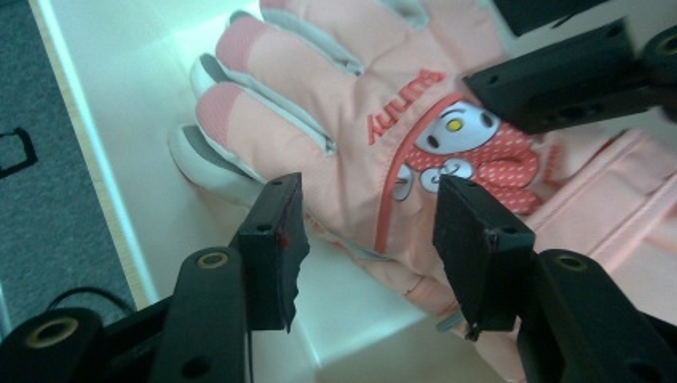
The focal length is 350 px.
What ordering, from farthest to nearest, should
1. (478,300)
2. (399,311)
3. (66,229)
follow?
(66,229), (399,311), (478,300)

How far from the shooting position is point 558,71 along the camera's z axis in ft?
0.277

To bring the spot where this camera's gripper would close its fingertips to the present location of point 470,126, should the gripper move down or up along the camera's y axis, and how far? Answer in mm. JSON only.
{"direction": "up", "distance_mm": 27}

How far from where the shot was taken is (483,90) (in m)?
0.098

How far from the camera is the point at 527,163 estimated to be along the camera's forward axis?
0.110 metres

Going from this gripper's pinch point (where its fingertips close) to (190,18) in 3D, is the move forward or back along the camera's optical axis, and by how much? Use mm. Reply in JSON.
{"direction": "forward", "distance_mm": 117}

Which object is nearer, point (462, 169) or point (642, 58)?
point (642, 58)

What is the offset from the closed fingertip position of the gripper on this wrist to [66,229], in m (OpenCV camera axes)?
(-0.680, 0.084, 0.732)

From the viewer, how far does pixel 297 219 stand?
8.8 centimetres

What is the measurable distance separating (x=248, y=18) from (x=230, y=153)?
0.052 meters

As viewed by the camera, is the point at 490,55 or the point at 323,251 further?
the point at 323,251

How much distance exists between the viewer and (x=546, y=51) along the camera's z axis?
8.6 centimetres

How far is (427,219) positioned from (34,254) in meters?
1.065

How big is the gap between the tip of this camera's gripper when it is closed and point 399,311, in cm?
11.9

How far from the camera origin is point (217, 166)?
0.372 feet

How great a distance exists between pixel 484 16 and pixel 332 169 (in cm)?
7.9

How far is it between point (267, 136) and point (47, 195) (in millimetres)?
1031

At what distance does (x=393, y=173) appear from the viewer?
0.099m

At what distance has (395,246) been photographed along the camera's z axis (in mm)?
110

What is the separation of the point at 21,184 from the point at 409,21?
3.616 ft

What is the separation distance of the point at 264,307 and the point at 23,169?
1114 millimetres

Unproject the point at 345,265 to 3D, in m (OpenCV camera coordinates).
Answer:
(0.004, 0.045, 0.213)

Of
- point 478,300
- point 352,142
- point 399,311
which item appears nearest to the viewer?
point 478,300

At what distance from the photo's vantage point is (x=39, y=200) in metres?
0.854

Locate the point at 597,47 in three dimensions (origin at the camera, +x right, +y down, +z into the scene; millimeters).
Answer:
(58, -33, 77)

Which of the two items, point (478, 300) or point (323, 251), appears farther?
point (323, 251)

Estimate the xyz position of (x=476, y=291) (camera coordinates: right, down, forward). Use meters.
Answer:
(0.028, 0.020, 0.070)
